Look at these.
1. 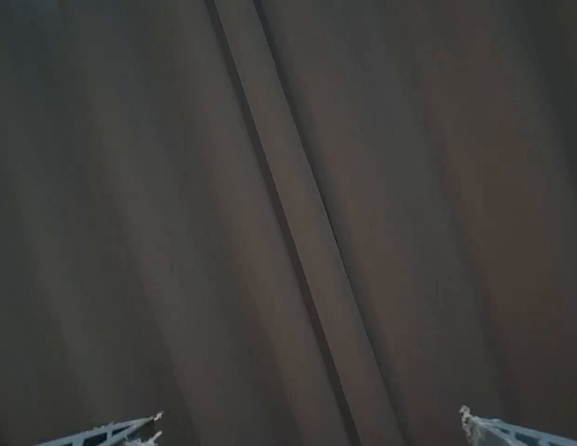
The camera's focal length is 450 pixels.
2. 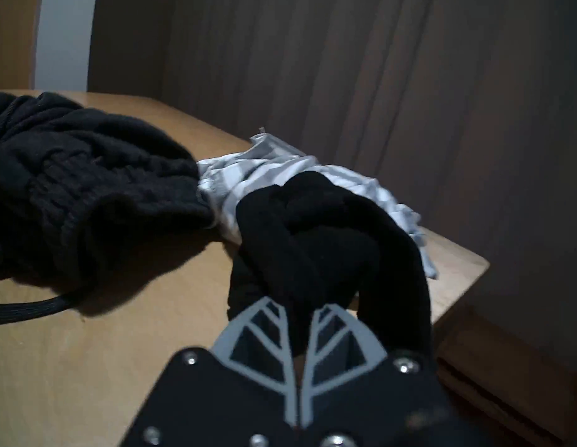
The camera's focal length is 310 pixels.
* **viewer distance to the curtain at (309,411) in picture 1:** 28.9 in
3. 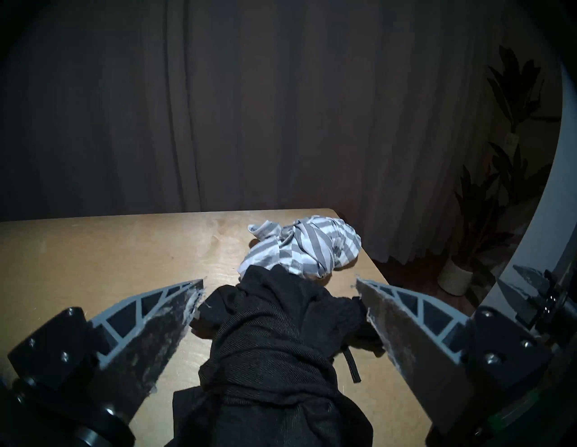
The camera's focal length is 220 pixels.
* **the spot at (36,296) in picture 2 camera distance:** 6.5 in
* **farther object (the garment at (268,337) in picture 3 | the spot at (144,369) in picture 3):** the garment at (268,337) in picture 3
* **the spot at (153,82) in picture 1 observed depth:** 31.5 in
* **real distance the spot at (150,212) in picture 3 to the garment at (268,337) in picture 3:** 42.4 in
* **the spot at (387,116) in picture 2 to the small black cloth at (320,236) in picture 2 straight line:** 36.5 in
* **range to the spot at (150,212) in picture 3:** 41.0 in
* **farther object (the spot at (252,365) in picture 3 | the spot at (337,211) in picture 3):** the spot at (337,211) in picture 3
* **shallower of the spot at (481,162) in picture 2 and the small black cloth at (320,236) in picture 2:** the small black cloth at (320,236) in picture 2
